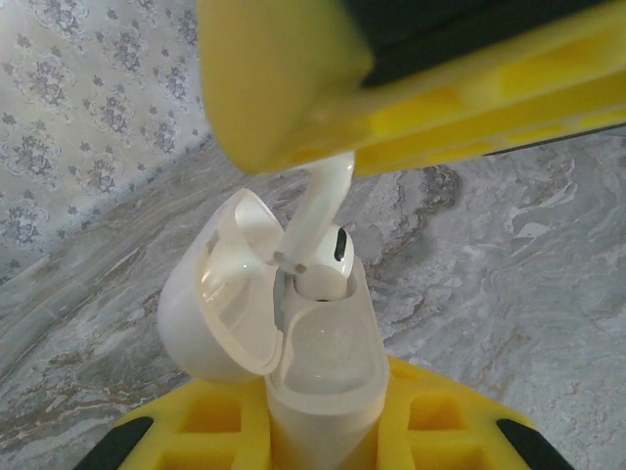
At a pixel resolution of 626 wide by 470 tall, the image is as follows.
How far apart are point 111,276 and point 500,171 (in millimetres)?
471

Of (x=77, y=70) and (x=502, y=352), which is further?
(x=77, y=70)

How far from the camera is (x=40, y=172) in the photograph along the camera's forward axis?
46.8 cm

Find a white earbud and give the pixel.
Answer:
[324,230]

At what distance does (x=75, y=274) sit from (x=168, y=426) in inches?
17.61

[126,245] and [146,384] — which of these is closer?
[146,384]

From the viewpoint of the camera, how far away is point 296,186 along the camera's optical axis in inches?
19.94

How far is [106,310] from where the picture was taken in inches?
15.17

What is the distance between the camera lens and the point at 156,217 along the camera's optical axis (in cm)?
49.8

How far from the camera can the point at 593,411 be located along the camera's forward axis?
0.832 ft

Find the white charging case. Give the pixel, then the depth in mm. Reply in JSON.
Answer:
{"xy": [328, 382], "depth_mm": 62}

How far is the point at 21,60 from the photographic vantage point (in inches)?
16.70

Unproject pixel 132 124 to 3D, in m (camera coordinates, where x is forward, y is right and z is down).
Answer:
(0.549, -0.257, -0.159)

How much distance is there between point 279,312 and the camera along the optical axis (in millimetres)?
72

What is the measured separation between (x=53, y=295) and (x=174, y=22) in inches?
16.34

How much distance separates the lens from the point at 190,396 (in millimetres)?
69

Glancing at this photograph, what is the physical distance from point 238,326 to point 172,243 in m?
0.419

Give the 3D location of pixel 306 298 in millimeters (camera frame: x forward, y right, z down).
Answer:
(76, -1, 12)
